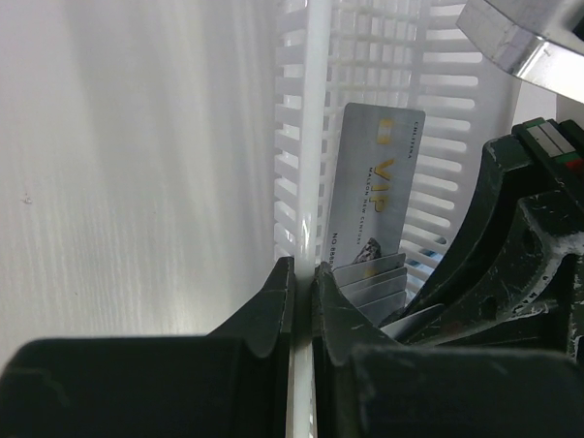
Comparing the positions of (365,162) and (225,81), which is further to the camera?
(225,81)

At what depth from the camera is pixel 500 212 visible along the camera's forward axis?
0.13 m

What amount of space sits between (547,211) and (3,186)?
0.762 ft

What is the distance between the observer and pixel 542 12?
0.249 ft

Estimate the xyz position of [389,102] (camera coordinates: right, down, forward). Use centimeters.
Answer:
(4.8, -5.7, 18.3)

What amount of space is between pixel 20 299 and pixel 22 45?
12.7 cm

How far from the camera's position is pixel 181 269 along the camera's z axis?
22.3 cm

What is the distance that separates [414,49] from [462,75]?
27 mm

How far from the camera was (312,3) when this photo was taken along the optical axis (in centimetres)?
10.1

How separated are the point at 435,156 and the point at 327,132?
0.213ft

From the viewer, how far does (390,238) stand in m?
0.19

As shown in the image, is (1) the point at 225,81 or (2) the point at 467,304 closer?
(2) the point at 467,304

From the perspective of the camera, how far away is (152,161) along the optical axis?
21.2cm

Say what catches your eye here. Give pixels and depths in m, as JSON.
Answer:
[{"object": "VIP card", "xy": [373, 172], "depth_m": 0.174}]

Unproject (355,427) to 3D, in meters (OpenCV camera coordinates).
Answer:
(0.005, 0.017, 0.031)

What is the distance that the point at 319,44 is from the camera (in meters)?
0.10

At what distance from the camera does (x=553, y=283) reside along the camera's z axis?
115 millimetres

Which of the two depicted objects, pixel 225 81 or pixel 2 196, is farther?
pixel 225 81
